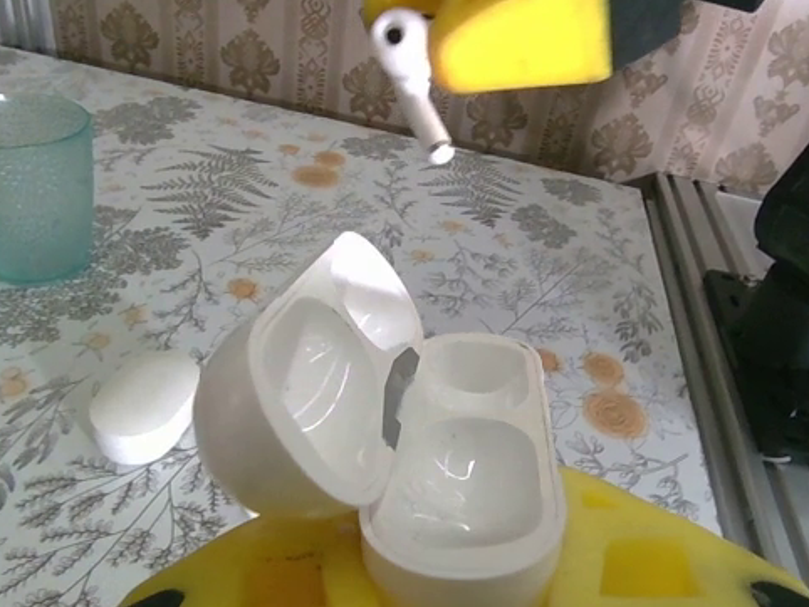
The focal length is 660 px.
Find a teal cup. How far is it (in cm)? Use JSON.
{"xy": [14, 153], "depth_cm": 33.1}
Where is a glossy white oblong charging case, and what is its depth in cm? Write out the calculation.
Pixel: (460, 507)
Opposite edges: (271, 303), (541, 592)
Size in pixels = √((541 - 271)² + (592 - 303)²) = 396 px
True size ≈ 3.9 cm
Distance = focal length × true size / size in pixels = 660 × 3.9 / 396 = 6.5 cm
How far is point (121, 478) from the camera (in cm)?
29.7
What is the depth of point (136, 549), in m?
0.27
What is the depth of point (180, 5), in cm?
70.5
